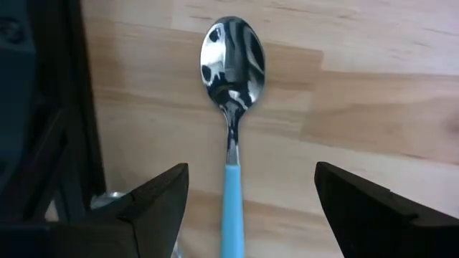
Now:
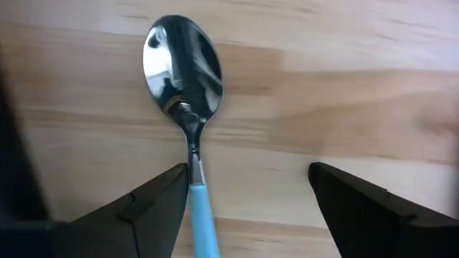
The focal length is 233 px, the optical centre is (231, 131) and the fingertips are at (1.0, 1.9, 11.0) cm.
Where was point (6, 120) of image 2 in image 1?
[86, 97]
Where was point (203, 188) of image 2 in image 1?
[237, 168]
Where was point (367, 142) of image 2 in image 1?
[394, 141]
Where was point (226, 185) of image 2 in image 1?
[258, 169]
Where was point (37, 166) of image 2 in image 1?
[101, 139]
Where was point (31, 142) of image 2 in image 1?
[100, 118]
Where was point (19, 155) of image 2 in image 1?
[90, 127]
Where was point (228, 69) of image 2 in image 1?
[273, 65]
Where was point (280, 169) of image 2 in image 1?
[310, 159]
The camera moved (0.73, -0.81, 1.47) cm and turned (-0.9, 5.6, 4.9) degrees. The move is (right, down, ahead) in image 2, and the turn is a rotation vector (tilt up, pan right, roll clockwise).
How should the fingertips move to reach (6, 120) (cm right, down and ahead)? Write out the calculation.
Match in image 1: (86, 97)
Lens distortion: small
Corrected for the turn = (86, 97) rotated by (0.9, -5.6, -4.9) degrees = (49, 105)
Disparity in x = 49 − 6 = 43 px
Pixels from centre = 49 − 231 = -182 px
Depth = (focal length × move right − pixels from centre × move ahead) ÷ disparity = (233 × 0.73 − (-182) × 1.47) ÷ 43 = (170.09 − (-267.54)) ÷ 43 = 437.63 ÷ 43 = 10.2 cm
Right of the camera ≈ -10.0 cm
Down from the camera ≈ -0.5 cm
From the fingertips = (right, down, depth) − fingertips = (-10.0, -0.5, 10.2) − (1.0, 1.9, 11.0) = (-11.0, -2.4, -0.8) cm
Between the fingers? no
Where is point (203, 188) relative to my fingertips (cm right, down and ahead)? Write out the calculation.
Match in image 1: (237, 168)
Lens distortion: small
Corrected for the turn = (237, 168) rotated by (0.9, -5.6, -4.9) degrees = (217, 165)
Disparity in y = 165 − 188 = -23 px
Pixels from centre = 165 − 131 = 34 px
Depth = (focal length × move down − pixels from centre × move ahead) ÷ disparity = (233 × (-0.81) − 34 × 1.47) ÷ (-23) = (-188.73 − 49.98) ÷ (-23) = -238.71 ÷ (-23) = 10.4 cm
Right of the camera = (x − centre x) × depth ÷ focal length = (203 − 231) × 10.4 ÷ 233 = -1.2 cm
Down from the camera = (y − centre y) × depth ÷ focal length = (188 − 131) × 10.4 ÷ 233 = 2.5 cm
From the fingertips = (right, down, depth) − fingertips = (-1.2, 2.5, 10.4) − (1.0, 1.9, 11.0) = (-2.2, 0.6, -0.6) cm
Between the fingers? maybe
